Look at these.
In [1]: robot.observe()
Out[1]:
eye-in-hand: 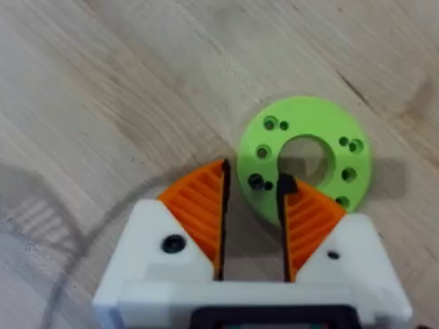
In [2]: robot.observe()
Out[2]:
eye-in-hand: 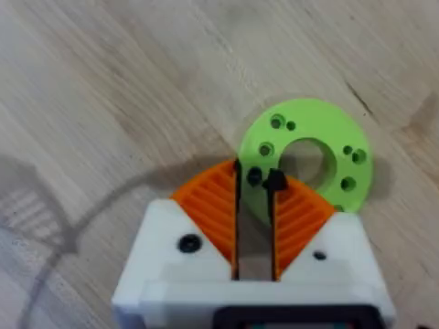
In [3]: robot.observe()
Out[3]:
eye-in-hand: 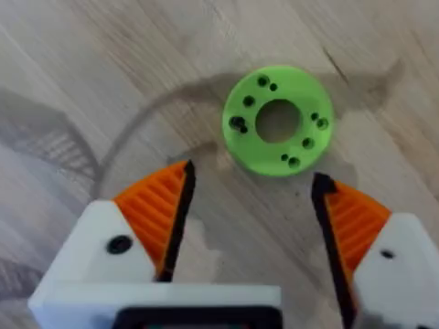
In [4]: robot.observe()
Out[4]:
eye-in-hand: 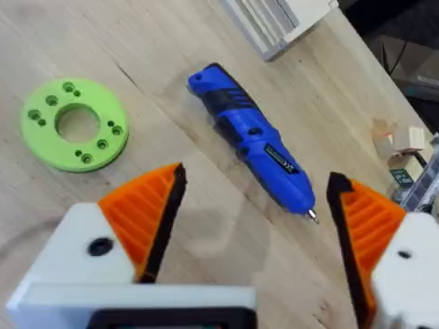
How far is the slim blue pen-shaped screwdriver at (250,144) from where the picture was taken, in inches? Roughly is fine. roughly 14 inches
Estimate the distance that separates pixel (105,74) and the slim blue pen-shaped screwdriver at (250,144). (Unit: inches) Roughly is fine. roughly 7 inches
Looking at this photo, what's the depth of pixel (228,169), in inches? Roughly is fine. roughly 15 inches
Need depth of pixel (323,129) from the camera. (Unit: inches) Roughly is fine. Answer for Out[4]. roughly 18 inches
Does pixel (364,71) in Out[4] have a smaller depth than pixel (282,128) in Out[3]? nope
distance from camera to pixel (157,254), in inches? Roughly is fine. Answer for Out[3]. roughly 6 inches
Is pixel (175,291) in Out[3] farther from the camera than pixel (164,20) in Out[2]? nope
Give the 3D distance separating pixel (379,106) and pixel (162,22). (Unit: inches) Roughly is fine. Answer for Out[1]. roughly 6 inches
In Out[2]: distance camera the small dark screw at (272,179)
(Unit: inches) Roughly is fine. roughly 7 inches
